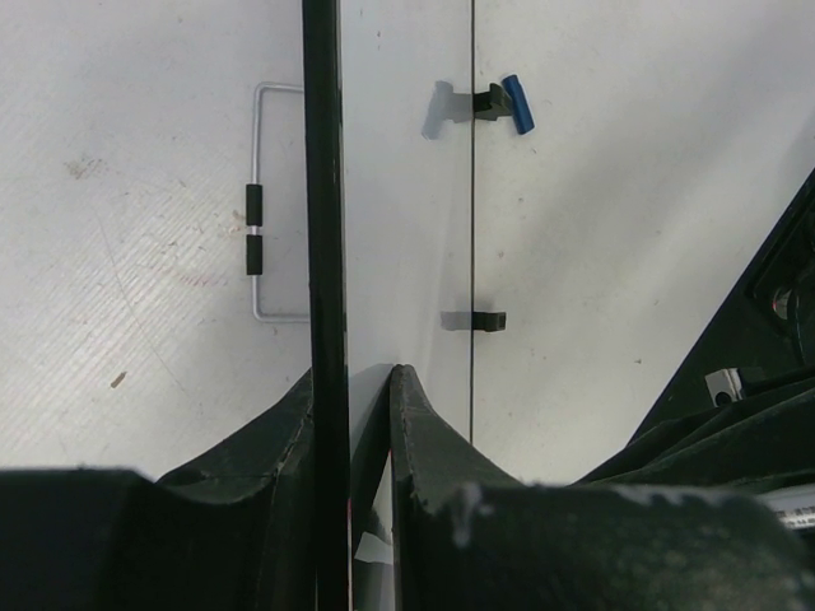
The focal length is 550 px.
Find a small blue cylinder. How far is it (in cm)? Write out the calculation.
Location: (521, 111)
Opposite edges: (509, 77), (527, 131)
Apparent size = sqrt((527 - 509)**2 + (131 - 77)**2) = 57 px
True size ~ 4.0 cm
Depth = focal length * true size / apparent size = 550 * 4.0 / 57 = 38.6 cm
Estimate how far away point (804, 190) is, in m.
0.492
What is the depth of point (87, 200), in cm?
32.7
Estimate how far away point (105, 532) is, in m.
0.032
